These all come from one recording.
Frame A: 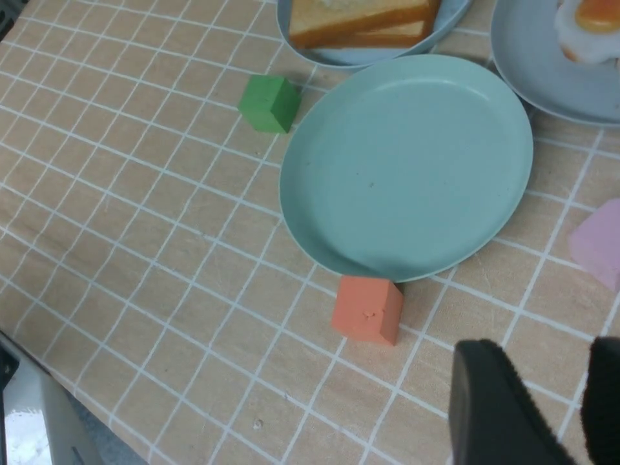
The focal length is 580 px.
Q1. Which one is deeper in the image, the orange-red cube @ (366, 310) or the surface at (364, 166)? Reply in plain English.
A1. I think the surface at (364, 166).

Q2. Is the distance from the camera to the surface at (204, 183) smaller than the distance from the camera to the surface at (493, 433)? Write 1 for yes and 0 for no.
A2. 0

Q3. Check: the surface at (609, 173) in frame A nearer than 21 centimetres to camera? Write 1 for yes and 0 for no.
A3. 0

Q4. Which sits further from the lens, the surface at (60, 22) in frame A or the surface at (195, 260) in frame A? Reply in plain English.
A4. The surface at (60, 22) in frame A is the farther one.

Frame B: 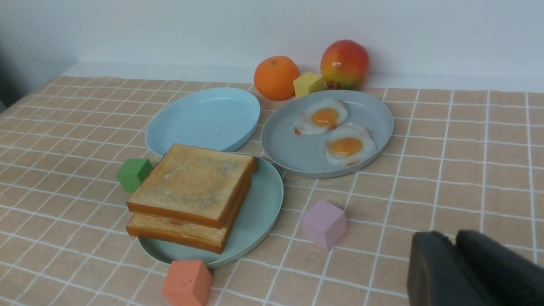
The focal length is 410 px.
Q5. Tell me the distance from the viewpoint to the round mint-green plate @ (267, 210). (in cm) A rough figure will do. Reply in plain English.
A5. The round mint-green plate @ (267, 210) sits about 50 centimetres away.

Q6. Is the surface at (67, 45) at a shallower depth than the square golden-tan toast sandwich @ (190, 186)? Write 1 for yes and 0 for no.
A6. 0

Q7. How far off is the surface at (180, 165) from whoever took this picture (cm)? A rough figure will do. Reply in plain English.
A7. Looks like 52 centimetres.

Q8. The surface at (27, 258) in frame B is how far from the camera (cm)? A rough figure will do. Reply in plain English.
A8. About 53 centimetres.

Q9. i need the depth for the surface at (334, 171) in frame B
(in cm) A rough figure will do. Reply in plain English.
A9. It's roughly 50 centimetres from the lens.

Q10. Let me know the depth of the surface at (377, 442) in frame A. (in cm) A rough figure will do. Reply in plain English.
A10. The depth is 37 centimetres.

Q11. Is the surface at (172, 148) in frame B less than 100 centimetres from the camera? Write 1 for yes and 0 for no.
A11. 1

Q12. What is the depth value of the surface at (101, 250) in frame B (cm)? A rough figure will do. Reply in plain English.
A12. Maybe 51 centimetres.

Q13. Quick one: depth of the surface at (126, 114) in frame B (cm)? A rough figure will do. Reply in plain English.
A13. I'd say 76 centimetres.

